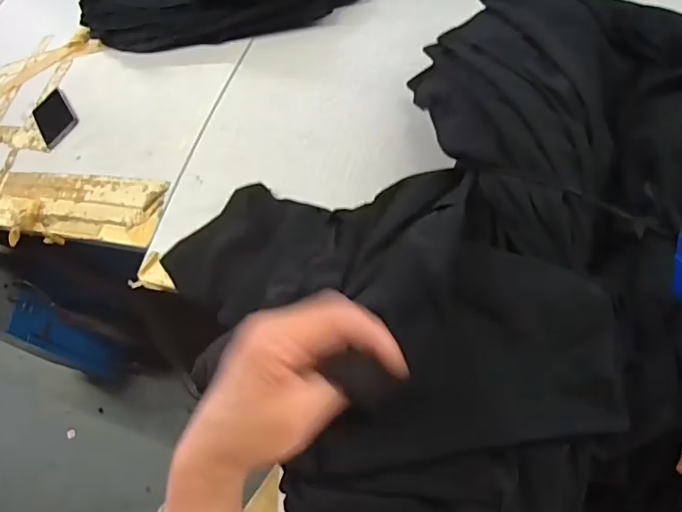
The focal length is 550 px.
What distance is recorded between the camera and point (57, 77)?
1.017m

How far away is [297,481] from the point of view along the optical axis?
449 millimetres

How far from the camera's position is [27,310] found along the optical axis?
3.892 feet

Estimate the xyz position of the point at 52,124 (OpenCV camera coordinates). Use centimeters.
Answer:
(-55.8, -27.1, 93.5)

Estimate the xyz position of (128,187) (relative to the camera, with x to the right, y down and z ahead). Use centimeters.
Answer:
(-32.2, -11.1, 78.6)

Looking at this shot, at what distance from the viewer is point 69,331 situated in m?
1.319

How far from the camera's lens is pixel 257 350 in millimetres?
286

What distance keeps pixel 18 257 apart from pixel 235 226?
76.7 centimetres

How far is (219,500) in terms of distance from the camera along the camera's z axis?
11.72 inches

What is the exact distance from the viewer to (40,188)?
867 millimetres

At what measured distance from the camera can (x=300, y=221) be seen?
62.0 centimetres

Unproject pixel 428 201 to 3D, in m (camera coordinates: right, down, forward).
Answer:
(0.073, -0.047, 0.459)

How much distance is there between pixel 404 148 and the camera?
67.0 centimetres
